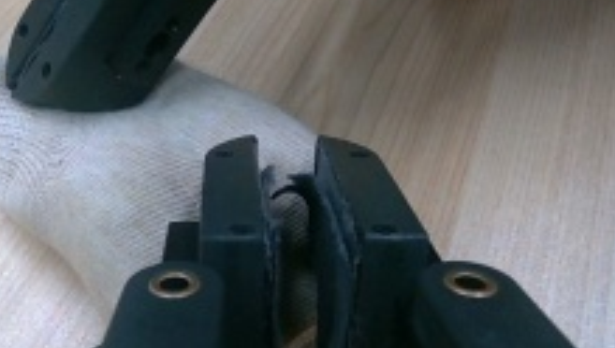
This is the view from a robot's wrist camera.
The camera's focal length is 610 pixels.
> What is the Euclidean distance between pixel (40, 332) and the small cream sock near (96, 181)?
~39mm
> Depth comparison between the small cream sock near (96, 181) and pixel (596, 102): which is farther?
pixel (596, 102)
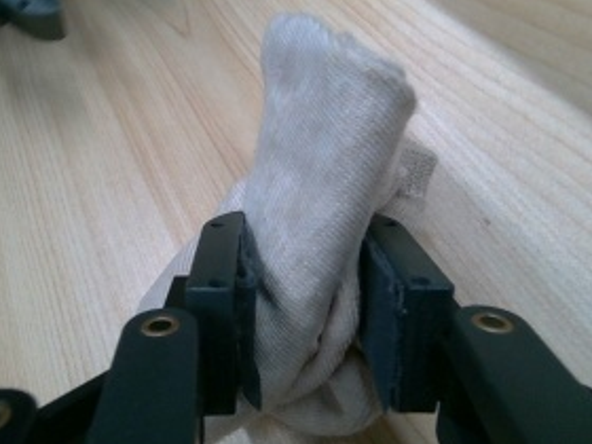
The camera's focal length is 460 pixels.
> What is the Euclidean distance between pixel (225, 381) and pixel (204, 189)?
~89mm
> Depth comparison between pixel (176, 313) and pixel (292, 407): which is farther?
pixel (292, 407)
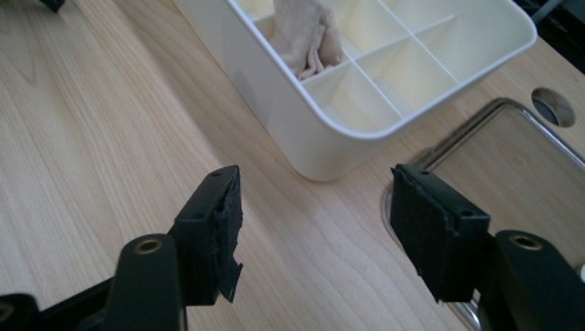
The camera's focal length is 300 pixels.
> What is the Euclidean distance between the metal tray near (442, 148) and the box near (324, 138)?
~139mm
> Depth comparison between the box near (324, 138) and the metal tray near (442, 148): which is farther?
the metal tray
